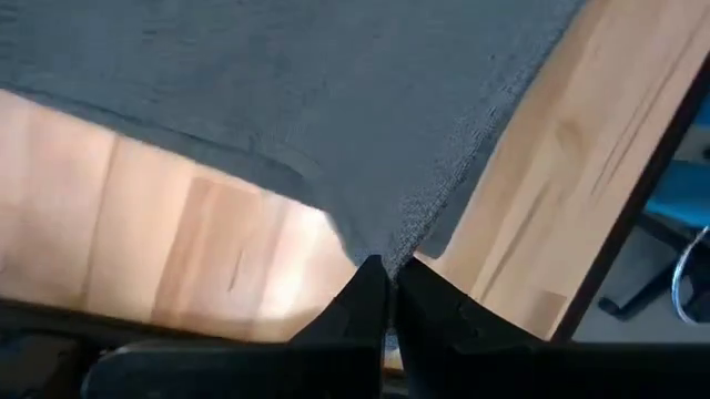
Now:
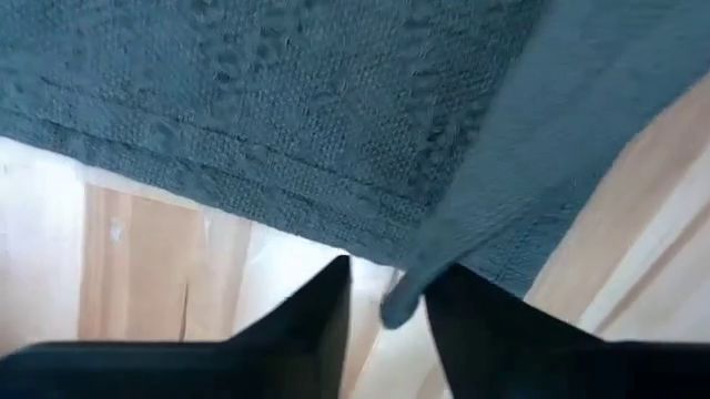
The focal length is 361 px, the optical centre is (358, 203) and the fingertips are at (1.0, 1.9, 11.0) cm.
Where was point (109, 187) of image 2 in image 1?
[206, 179]
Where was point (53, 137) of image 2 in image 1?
[183, 144]
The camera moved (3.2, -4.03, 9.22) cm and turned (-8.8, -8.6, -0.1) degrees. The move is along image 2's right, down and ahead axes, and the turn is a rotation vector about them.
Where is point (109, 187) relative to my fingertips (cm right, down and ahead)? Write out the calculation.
Same point in image 1: (206, 179)
Lens distortion: small
With the camera's turn undone = (206, 179) rotated by (8.8, 8.6, 0.1) degrees = (264, 125)
Parallax in x = 264 - 109 = 155 px
Pixels from centre = 264 - 358 = -94 px
Depth = (focal length * move right - pixels from centre * move ahead) / parallax = (361 * 3.2 - (-94) * 9.22) / 155 = (1155.2 - (-866.68)) / 155 = 2021.88 / 155 = 13.0 cm
Right of the camera ≈ -9.1 cm
Down from the camera ≈ -0.6 cm
Offset = (right, down, depth) - fingertips = (-9.1, -0.6, 13.0) - (1.0, 1.9, 11.0) = (-10.1, -2.5, 2.0) cm
Would closing now pinch that exact spot? no
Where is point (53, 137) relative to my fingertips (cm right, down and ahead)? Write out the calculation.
Same point in image 1: (183, 144)
Lens distortion: small
With the camera's turn undone = (183, 144) rotated by (8.8, 8.6, 0.1) degrees = (241, 90)
Parallax in x = 241 - 53 = 188 px
Pixels from centre = 241 - 358 = -117 px
Depth = (focal length * move right - pixels from centre * move ahead) / parallax = (361 * 3.2 - (-117) * 9.22) / 188 = (1155.2 - (-1078.74)) / 188 = 2233.94 / 188 = 11.9 cm
Right of the camera = (x - centre x) * depth / focal length = (53 - 358) * 11.9 / 361 = -10.1 cm
Down from the camera = (y - centre y) * depth / focal length = (137 - 203) * 11.9 / 361 = -2.2 cm
Offset = (right, down, depth) - fingertips = (-10.1, -2.2, 11.9) - (1.0, 1.9, 11.0) = (-11.1, -4.1, 0.9) cm
Would closing now pinch that exact spot? no
